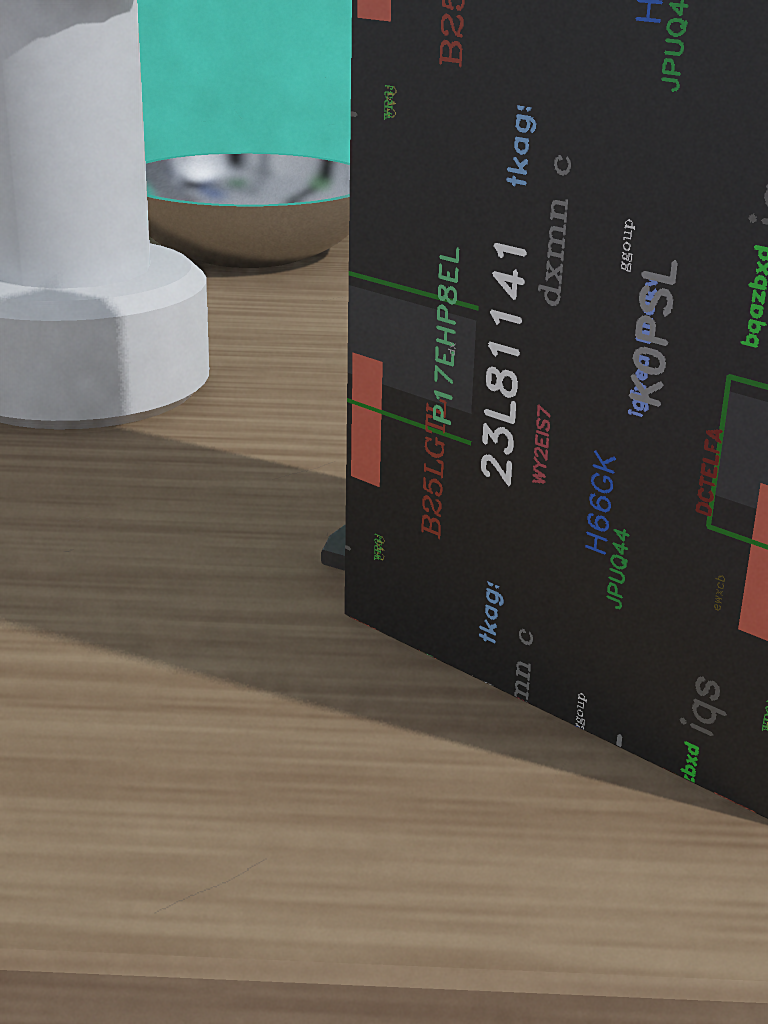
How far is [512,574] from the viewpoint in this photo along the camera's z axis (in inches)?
9.39

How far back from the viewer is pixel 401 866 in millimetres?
205

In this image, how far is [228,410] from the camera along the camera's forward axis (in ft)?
1.234

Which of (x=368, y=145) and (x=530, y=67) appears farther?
(x=368, y=145)

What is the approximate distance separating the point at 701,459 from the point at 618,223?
0.122ft

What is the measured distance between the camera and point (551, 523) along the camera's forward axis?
22.9 centimetres

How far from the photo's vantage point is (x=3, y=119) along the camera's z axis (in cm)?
34.0

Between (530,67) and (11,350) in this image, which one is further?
(11,350)

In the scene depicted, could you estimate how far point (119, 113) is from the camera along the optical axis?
0.346 m

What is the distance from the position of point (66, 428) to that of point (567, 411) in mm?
181

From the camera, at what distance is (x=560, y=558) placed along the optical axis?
0.230m

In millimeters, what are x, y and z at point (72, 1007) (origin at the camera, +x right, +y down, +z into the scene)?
(-43, 69, 189)

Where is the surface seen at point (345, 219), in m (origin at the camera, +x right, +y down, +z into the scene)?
(-0.014, -0.106, 0.495)

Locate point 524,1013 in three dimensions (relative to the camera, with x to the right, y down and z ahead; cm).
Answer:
(1.9, 6.9, 18.7)

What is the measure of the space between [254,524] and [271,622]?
0.148ft

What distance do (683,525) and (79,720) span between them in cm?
10.9

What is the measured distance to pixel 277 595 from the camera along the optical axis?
28.1 centimetres

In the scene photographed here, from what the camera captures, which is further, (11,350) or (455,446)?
(11,350)

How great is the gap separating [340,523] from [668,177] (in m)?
0.138

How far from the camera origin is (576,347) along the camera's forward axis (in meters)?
0.214

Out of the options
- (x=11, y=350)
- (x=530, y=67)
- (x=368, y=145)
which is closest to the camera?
(x=530, y=67)

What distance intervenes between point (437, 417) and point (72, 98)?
0.156 meters

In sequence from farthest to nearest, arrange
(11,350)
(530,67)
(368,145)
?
(11,350)
(368,145)
(530,67)
